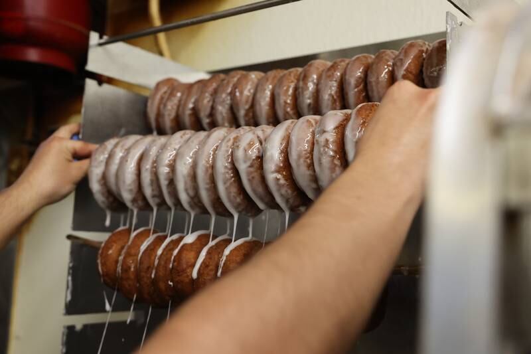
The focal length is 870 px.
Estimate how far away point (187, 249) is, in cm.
100.0
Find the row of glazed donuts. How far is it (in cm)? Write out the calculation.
Pixel: (293, 89)
Edges: (147, 116), (444, 63)
Apparent size = sqrt((444 - 147)^2 + (116 - 63)^2) = 302 px
Actual size ≈ 35.9 cm
Depth = focal length * actual size / apparent size = 870 * 35.9 / 302 = 103.4 cm
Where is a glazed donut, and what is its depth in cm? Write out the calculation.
Pixel: (282, 170)
Edges: (275, 127), (290, 211)
Apparent size = sqrt((290 - 275)^2 + (211 - 127)^2) = 85 px
Actual size ≈ 9.0 cm
Depth = focal length * actual size / apparent size = 870 * 9.0 / 85 = 92.1 cm
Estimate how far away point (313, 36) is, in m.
1.191
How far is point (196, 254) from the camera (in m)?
0.994
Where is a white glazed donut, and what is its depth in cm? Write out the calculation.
Pixel: (304, 155)
Edges: (303, 117), (306, 194)
Apparent size = sqrt((306 - 303)^2 + (194 - 117)^2) = 77 px
Actual size ≈ 8.0 cm
Depth = focal length * actual size / apparent size = 870 * 8.0 / 77 = 90.4 cm
